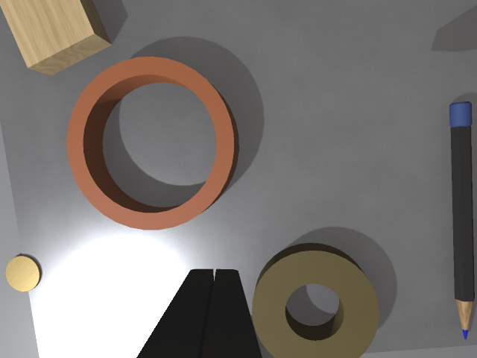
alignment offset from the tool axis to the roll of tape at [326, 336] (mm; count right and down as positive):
52, 107
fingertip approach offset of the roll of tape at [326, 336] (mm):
78
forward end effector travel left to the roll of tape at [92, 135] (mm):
133
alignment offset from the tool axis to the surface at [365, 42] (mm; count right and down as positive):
72, -39
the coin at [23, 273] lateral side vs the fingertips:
left
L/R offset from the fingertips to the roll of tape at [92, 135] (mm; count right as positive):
-85
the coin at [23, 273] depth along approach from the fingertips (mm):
114
